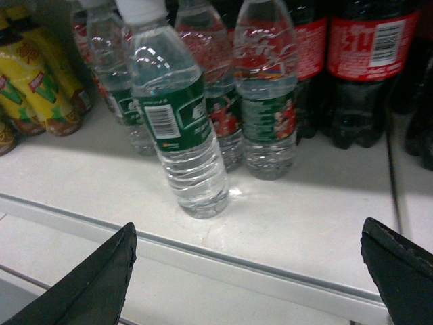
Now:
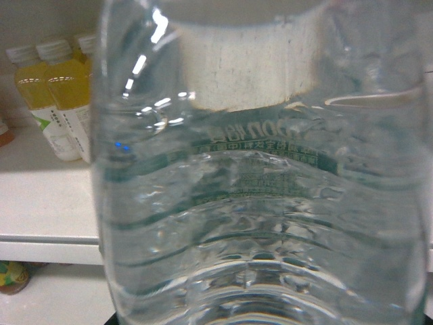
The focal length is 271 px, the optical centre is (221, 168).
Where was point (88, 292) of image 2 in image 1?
[74, 164]
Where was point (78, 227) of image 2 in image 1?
out of view
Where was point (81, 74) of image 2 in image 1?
out of view
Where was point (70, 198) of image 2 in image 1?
out of view
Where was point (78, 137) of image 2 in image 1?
out of view
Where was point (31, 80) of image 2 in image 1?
out of view
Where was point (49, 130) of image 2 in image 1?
out of view
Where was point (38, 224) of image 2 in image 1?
out of view
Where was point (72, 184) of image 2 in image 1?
out of view
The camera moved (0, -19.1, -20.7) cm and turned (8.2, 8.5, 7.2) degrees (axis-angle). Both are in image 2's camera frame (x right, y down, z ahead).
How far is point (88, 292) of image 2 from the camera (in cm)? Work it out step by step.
In image 1: (74, 164)
Lens distortion: small
Without the rotation = (74, 164) rotated by (-8.2, -8.5, -7.2) degrees = (18, 228)
Disparity in x = 18 - 88 = -70 px
Pixels from centre = 18 - 221 = -203 px
Depth = (focal length * move right - pixels from centre * move ahead) / disparity = (271 * 0 - (-203) * (-20.7)) / (-70) = (0 - 4202.1) / (-70) = -4202.1 / (-70) = 60.0 cm
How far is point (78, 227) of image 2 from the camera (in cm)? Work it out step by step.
In image 1: out of view, so can't triangulate
Depth ≈ 32.8 cm
